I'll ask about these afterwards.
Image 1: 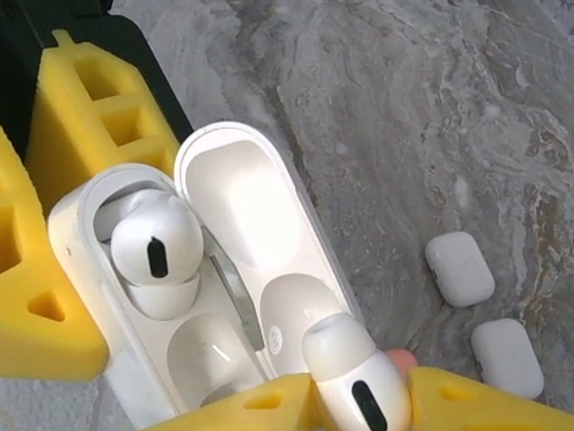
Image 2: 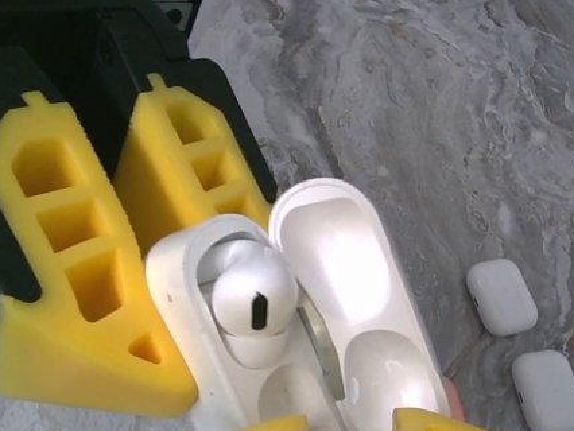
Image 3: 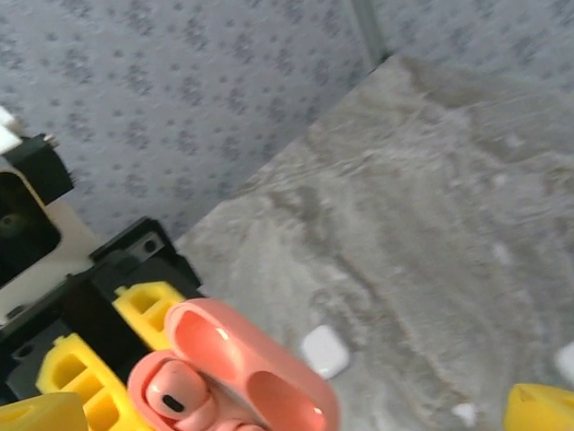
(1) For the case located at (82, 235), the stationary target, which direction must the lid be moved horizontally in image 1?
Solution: left
